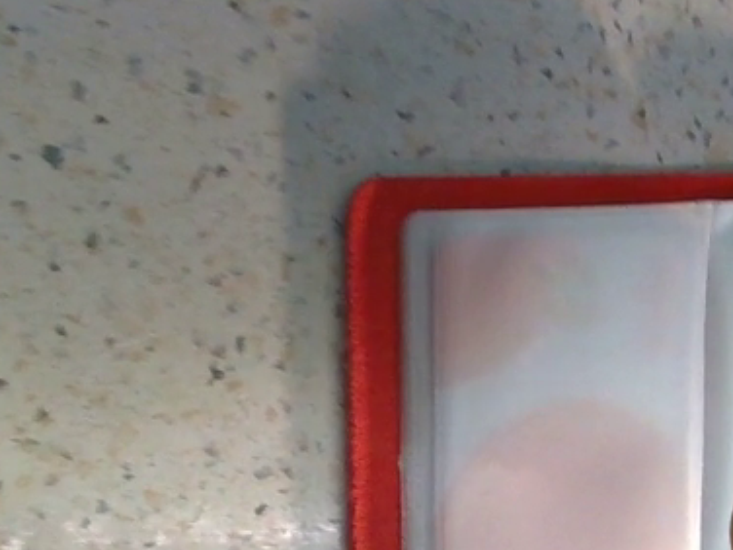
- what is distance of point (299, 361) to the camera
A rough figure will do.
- approx. 6in
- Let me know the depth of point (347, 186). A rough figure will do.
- approx. 6in
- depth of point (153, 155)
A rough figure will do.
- approx. 5in
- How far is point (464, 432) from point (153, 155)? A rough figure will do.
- approx. 3in
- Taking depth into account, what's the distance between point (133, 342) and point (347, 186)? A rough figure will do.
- approx. 2in
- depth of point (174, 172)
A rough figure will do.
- approx. 5in
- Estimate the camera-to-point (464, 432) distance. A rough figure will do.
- approx. 6in
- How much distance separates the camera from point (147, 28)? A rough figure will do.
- approx. 5in
